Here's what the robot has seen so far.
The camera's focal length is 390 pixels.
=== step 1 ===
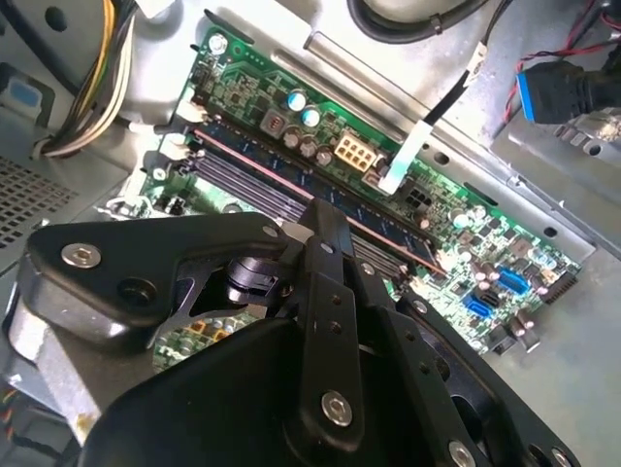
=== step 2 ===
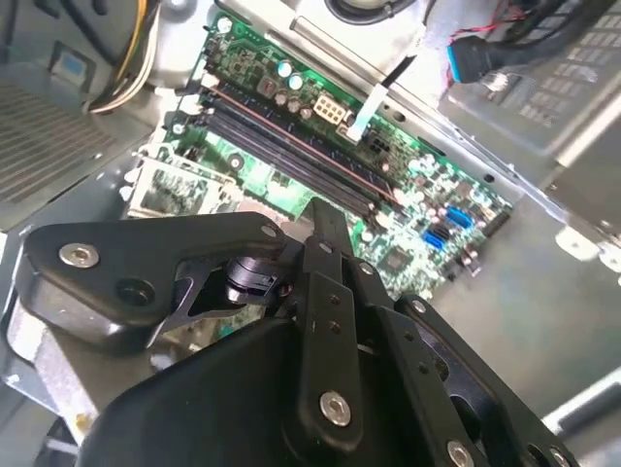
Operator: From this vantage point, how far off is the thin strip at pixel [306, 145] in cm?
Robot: 24.0 centimetres
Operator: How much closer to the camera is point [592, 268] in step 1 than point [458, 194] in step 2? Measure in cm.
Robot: 5.7 centimetres
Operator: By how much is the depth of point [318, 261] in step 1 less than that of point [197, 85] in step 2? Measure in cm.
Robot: 12.0 centimetres
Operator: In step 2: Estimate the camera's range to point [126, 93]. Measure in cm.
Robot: 24.2 centimetres
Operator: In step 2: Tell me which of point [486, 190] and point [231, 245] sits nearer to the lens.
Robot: point [231, 245]
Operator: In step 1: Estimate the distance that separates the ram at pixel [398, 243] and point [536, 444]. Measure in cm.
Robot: 11.6 centimetres
